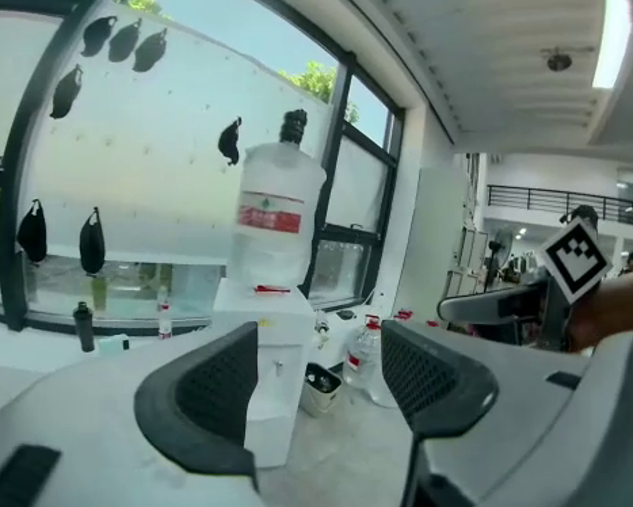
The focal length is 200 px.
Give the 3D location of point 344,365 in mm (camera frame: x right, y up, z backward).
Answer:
(207, -839, -1449)

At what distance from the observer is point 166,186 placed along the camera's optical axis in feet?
2.704

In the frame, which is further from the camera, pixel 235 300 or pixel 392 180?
pixel 392 180

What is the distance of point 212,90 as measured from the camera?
80.0cm

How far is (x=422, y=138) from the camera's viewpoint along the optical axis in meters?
1.729

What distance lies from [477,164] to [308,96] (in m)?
7.679

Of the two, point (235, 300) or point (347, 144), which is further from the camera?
point (347, 144)

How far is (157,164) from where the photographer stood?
769 mm

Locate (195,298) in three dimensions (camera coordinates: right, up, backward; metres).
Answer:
(-0.686, -0.272, -1.079)

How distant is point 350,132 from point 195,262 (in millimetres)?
1427

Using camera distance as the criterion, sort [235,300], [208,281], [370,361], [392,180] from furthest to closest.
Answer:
[392,180], [370,361], [208,281], [235,300]

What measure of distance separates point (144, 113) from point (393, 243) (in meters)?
2.111

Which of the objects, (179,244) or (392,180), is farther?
(392,180)

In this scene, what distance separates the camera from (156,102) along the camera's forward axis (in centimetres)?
66.2

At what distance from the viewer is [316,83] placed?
1180mm

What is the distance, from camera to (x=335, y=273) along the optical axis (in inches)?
71.81

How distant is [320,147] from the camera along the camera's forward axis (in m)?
1.351

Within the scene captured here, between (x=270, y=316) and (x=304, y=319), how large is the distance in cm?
10.2

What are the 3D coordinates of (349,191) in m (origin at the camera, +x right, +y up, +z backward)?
(0.268, 0.504, -1.608)

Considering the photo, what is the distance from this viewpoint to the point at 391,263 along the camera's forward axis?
196.5 cm

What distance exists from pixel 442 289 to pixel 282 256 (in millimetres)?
1601

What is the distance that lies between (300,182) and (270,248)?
0.683 feet

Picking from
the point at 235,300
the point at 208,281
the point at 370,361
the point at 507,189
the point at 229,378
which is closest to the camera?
the point at 229,378
